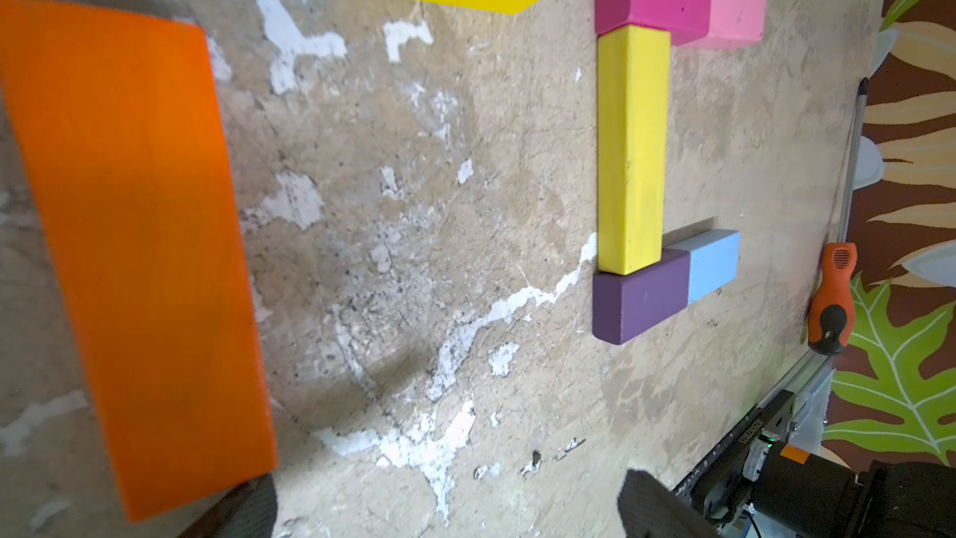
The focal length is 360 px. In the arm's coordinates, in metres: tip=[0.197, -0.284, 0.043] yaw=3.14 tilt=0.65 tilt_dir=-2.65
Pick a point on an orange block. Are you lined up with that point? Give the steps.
Orange block: pixel (132, 252)
Where the gripper would land if lowered straight down: (399, 432)
Error right in the picture ≈ -0.060 m
Error up in the picture ≈ 0.062 m
Picture right, in the arm's axes = (cos(yaw), sin(yaw)) = (cos(3.14), sin(3.14)) = (-1.000, 0.002)
Picture up, in the arm's axes = (-sin(yaw), cos(yaw)) = (-0.002, -1.000)
Move = error right · picture right + error up · picture up = -0.060 · (-1.000, 0.002) + 0.062 · (-0.002, -1.000) = (0.060, -0.062) m
Goal = tip + move = (0.197, -0.284) + (0.060, -0.062) = (0.257, -0.346) m
Length of the move = √(0.060² + (-0.062)²) = 0.086 m
Lined up (within 0.02 m)? 0.086 ≥ 0.02, so no
